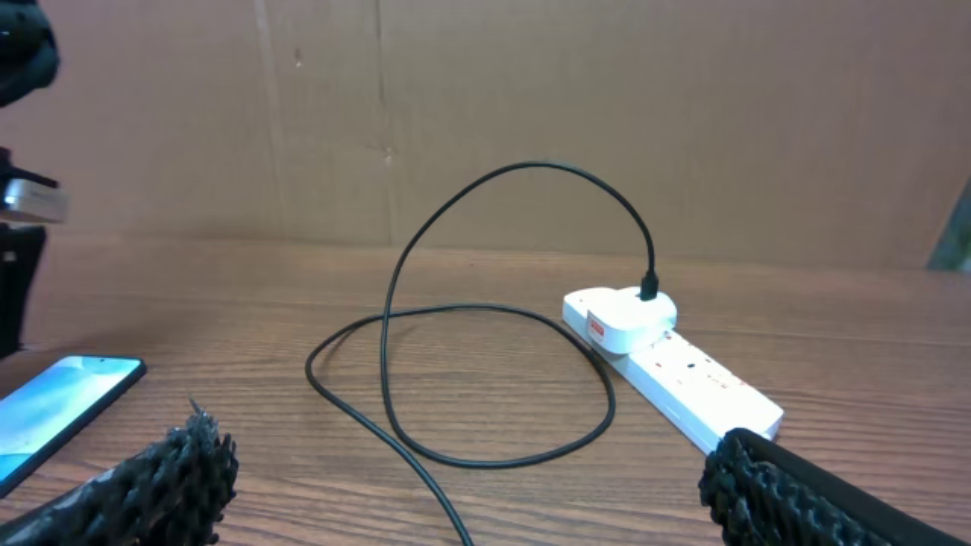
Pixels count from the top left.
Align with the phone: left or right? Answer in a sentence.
To center on the phone, the arm must translate left.
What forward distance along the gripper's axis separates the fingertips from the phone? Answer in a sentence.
Moving straight along its axis, the tool tip reaches the level of the phone after 8.3 inches.
